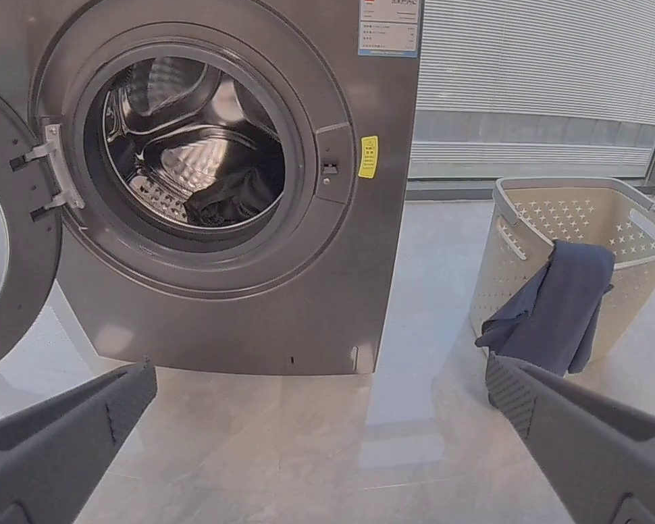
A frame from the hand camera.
What's the camera-distance offset of the spot at pixel (548, 122) beyond the spot at pixel (611, 264)?
=> The spot at pixel (548, 122) is farther by 72.9 cm.
Tell me the depth offset from the spot at pixel (0, 213) to the spot at pixel (521, 227).
=> 20.8 cm, approximately.
Would the spot at pixel (518, 84) be more than 60 cm from the camera in this shot? Answer yes or no.
=> yes
